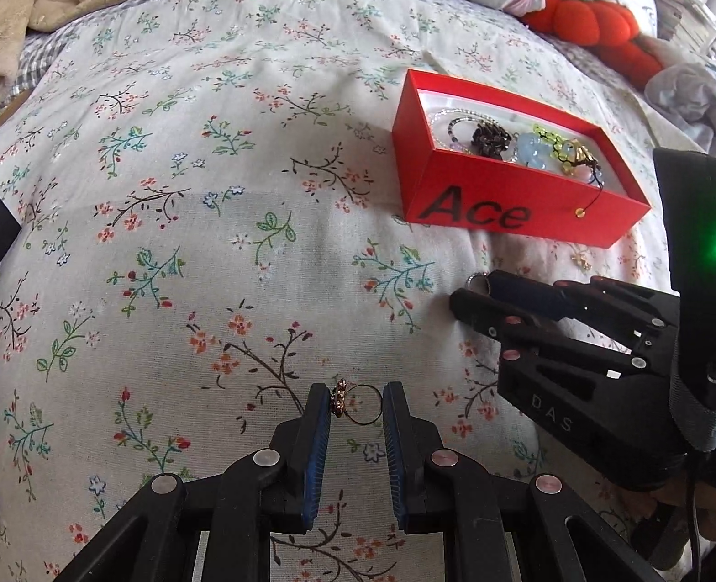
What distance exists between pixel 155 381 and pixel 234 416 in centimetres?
4.0

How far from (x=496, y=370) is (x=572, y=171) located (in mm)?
143

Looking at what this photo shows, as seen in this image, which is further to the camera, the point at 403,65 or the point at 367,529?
the point at 403,65

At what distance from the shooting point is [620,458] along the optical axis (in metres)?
0.070

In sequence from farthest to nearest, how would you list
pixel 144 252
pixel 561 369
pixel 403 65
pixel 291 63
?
pixel 403 65, pixel 291 63, pixel 144 252, pixel 561 369

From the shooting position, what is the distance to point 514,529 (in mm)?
60

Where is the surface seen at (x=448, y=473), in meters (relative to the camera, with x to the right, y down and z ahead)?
(0.022, 0.044, 0.071)

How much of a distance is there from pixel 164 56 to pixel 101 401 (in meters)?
0.372

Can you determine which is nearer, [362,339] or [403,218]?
[362,339]

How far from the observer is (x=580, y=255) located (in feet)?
0.689

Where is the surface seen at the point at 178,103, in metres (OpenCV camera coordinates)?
(-0.146, -0.155, 0.214)

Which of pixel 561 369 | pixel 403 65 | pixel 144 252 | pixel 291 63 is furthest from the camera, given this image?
pixel 403 65

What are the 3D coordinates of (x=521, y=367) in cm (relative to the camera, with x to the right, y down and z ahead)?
(5.8, 2.7, 10.7)

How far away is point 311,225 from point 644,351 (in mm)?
175

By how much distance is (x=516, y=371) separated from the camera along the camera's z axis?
0.349 feet

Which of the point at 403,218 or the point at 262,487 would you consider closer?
the point at 262,487

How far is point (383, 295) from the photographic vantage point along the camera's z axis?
17.2 centimetres

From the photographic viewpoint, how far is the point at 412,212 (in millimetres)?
192

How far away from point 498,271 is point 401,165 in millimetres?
92

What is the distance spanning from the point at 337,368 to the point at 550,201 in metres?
0.159

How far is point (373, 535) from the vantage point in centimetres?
11.3

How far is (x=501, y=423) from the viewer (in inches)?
5.83

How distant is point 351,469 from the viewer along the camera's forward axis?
127 millimetres
